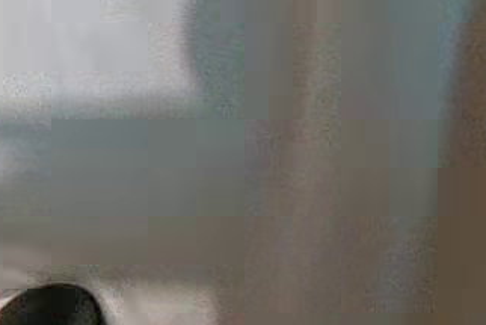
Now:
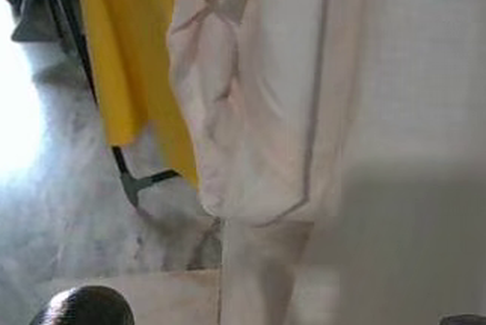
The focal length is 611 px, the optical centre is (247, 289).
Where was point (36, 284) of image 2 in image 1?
out of view
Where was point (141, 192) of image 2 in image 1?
hidden
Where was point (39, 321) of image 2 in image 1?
on the gripper
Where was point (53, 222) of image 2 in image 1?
hidden
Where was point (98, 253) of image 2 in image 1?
out of view
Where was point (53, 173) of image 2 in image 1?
out of view
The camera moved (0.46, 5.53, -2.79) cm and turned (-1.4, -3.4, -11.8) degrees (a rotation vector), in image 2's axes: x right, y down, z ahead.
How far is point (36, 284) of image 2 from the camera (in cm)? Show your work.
Match in image 1: out of view, so can't triangulate
Depth ~ 105.6 cm
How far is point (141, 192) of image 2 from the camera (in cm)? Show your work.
Match in image 1: hidden, so can't triangulate
Depth ~ 120.1 cm
